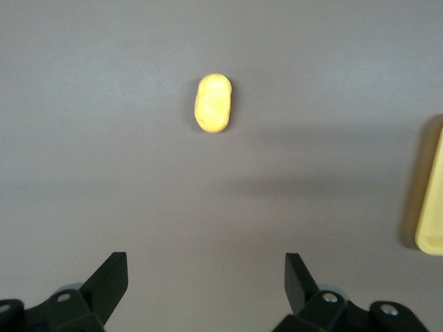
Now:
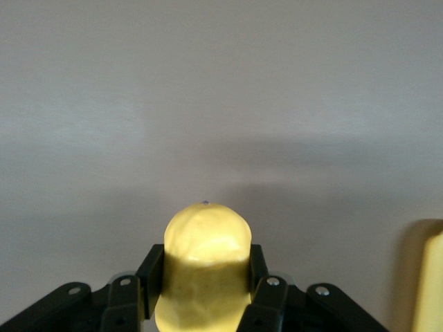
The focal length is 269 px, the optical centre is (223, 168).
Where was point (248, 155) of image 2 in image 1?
[335, 71]
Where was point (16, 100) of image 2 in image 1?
[203, 40]
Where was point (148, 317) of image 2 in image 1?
on the gripper
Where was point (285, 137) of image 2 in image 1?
[359, 59]
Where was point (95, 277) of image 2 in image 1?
[242, 145]
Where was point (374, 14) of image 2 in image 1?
out of view
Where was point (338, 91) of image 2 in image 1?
[395, 28]
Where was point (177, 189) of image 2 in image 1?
[292, 92]
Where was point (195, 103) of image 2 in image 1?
[305, 39]
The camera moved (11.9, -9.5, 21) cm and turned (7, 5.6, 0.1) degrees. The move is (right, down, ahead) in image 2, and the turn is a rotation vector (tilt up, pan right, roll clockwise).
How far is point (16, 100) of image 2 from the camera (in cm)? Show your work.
In image 1: (203, 40)
Lens distortion: small
Corrected for the turn = (203, 40) rotated by (-7, -5.6, -0.1) degrees = (178, 77)
Disparity in x = 178 − 16 = 162 px
Pixels from centre = 178 − 223 = -45 px
Depth = (focal length × move right − pixels from centre × move ahead) ÷ disparity = (269 × 11.9 − (-45) × 21) ÷ 162 = (3201.1 − (-945)) ÷ 162 = 4146.1 ÷ 162 = 25.6 cm
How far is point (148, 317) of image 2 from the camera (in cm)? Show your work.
In image 1: it moves with the camera, so can't triangulate
Depth by eye ≈ 12.4 cm
